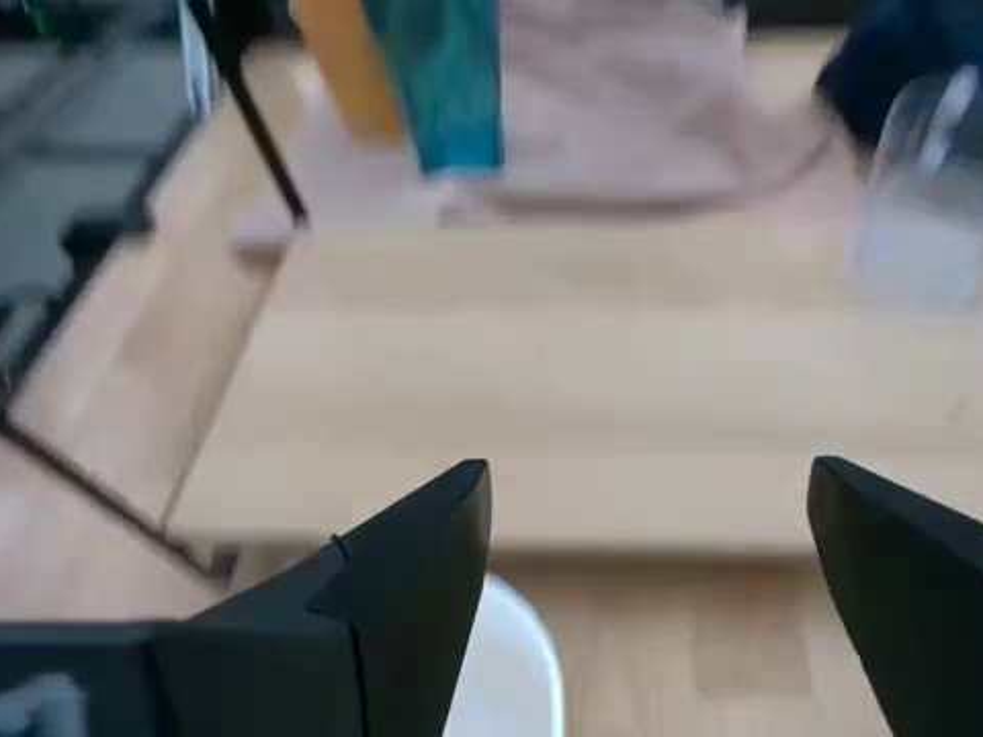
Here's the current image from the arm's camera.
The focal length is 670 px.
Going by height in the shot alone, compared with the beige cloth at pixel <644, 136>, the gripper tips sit lower.
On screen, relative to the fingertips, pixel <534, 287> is higher.
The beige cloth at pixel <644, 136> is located 425 millimeters from the end effector's fingertips.
